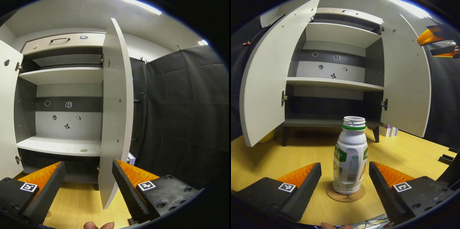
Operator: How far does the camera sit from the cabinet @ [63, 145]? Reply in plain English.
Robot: The cabinet @ [63, 145] lies at roughly 0.508 m from the camera.
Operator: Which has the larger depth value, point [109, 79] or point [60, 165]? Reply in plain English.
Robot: For point [109, 79] versus point [60, 165], the deeper object is point [109, 79].
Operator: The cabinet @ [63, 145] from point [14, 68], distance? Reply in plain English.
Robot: Between the cabinet @ [63, 145] and point [14, 68], the distance is 0.569 m.
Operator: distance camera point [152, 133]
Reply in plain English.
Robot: From where the picture was taken, point [152, 133] is about 1.096 m away.
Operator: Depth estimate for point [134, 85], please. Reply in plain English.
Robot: The distance between the lens and point [134, 85] is 1.134 m.
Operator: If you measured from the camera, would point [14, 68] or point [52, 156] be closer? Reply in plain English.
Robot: Of point [14, 68] and point [52, 156], the camera is closer to point [14, 68].
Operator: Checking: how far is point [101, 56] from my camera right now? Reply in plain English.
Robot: The distance between the lens and point [101, 56] is 0.554 m.
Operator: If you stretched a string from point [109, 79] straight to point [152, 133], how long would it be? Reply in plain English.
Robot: A straight line from point [109, 79] to point [152, 133] would be 0.968 m long.
